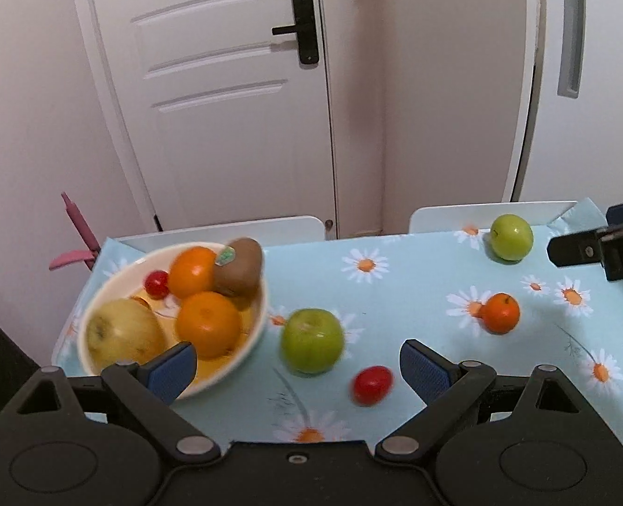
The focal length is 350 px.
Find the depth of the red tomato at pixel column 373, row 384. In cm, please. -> roughly 24.8 centimeters
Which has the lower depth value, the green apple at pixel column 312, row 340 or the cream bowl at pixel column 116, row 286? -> the green apple
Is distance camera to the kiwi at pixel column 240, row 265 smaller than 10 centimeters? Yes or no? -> no
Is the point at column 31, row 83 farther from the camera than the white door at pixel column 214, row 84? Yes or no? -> no
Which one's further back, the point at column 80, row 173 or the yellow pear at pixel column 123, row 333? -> the point at column 80, row 173
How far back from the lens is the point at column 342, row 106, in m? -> roughly 1.149 meters
